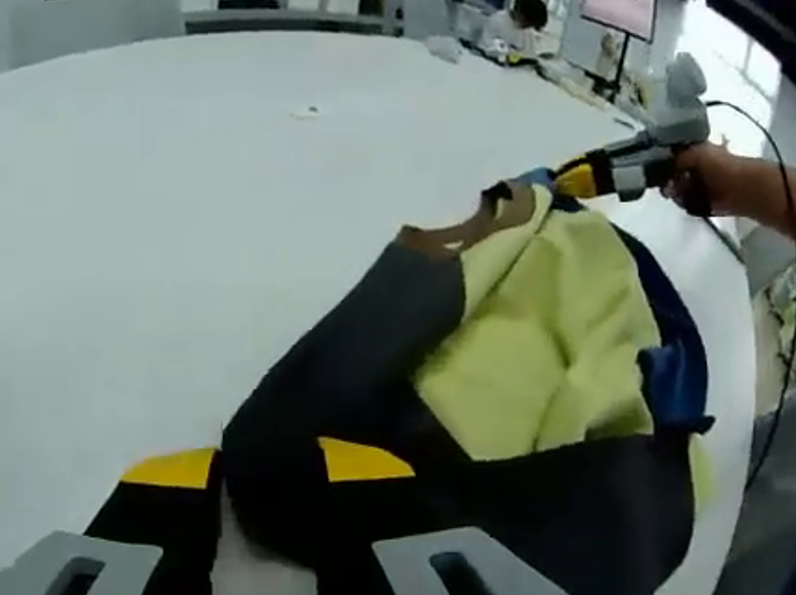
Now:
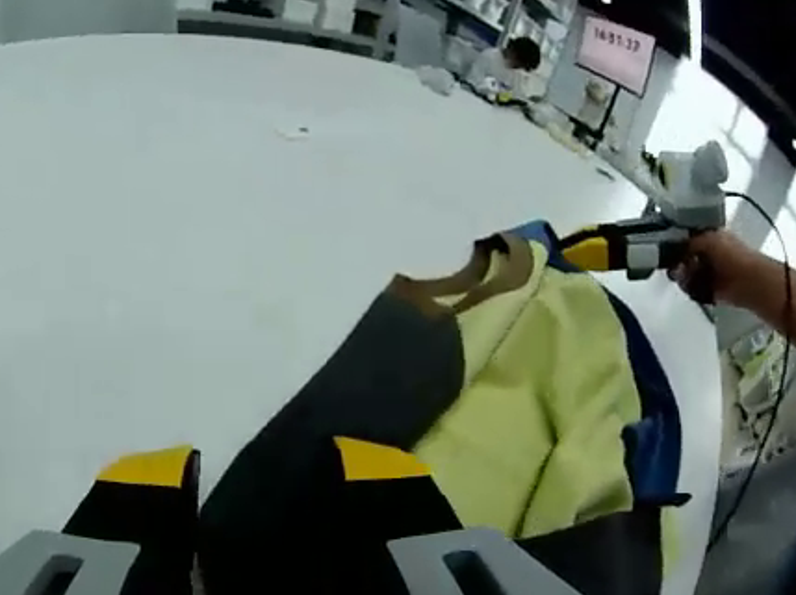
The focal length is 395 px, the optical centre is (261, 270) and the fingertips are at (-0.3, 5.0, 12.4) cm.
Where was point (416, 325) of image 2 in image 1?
[422, 268]
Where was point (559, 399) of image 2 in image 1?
[568, 327]
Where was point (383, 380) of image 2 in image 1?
[387, 319]
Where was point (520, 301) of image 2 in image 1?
[522, 238]
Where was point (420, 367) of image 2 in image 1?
[424, 305]
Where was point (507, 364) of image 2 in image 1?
[512, 297]
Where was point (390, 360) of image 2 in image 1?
[395, 301]
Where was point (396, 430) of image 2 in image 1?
[401, 364]
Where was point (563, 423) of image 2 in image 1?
[573, 349]
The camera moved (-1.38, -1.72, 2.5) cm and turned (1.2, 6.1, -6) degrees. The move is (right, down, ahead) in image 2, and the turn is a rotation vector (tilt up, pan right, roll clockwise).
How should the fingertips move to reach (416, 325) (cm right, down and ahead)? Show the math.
Same point in image 1: (422, 268)
Lens distortion: small
Without the rotation = (422, 268) rotated by (-1.2, -6.1, 6) degrees = (374, 290)
Disparity in x = 374 - 416 = -42 px
Pixels from centre = 374 - 261 = 113 px
Depth = (focal length * move right - pixels from centre * move ahead) / disparity = (395 * (-1.38) - 113 * 2.5) / (-42) = (-545.1 - 282.5) / (-42) = -827.6 / (-42) = 19.7 cm
Right of the camera: about 8.3 cm
Down from the camera: about 2.9 cm
Offset = (right, down, depth) - fingertips = (8.3, 2.9, 19.7) - (-0.3, 5.0, 12.4) = (8.6, -2.1, 7.3) cm
Is that point where the fingertips would close? no
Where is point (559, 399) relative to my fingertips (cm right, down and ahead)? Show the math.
Same point in image 1: (568, 327)
Lens distortion: too large to triangulate
Depth by eye: about 16.7 cm
Right of the camera: about 16.9 cm
Down from the camera: about 7.3 cm
Offset = (right, down, depth) - fingertips = (16.9, 7.3, 16.7) - (-0.3, 5.0, 12.4) = (17.2, 2.3, 4.3) cm
Is that point where the fingertips would close? no
